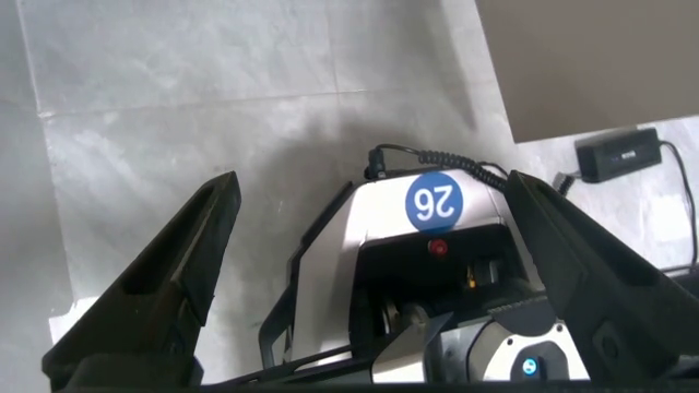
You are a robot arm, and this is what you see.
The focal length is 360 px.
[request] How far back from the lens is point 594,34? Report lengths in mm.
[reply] 507
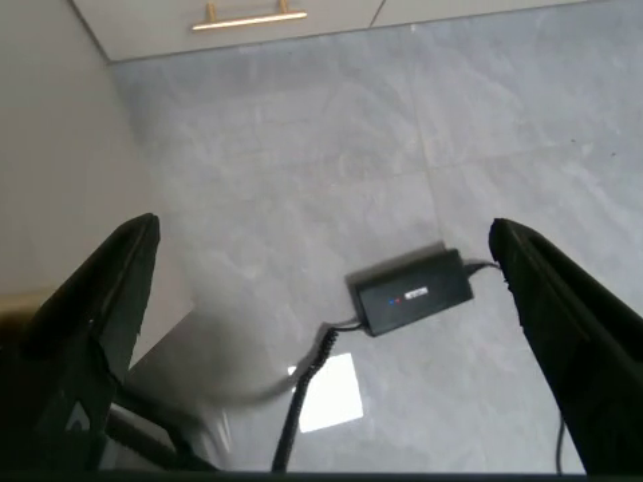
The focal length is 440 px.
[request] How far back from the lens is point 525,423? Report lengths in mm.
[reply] 808
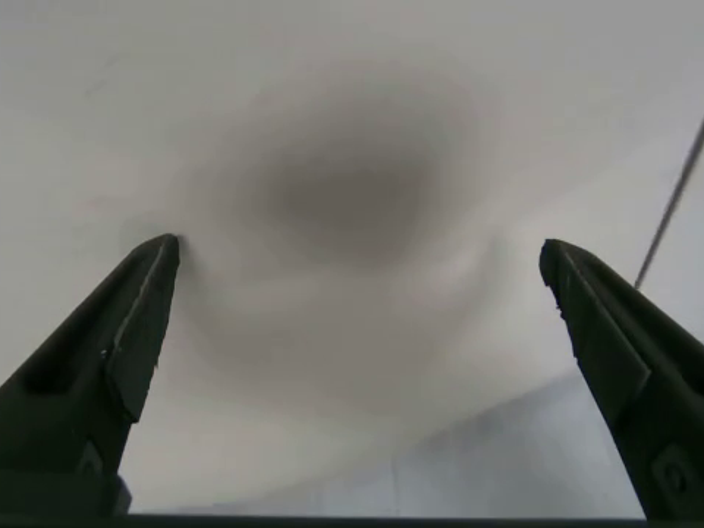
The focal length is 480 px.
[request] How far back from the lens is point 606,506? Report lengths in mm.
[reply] 558
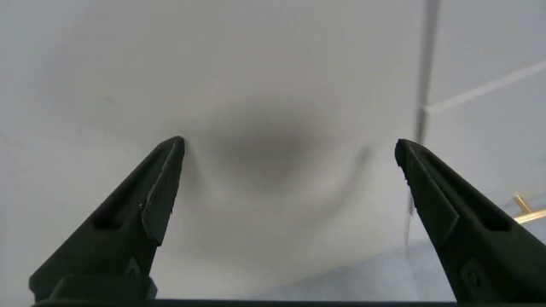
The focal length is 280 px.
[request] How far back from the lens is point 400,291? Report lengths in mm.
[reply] 547
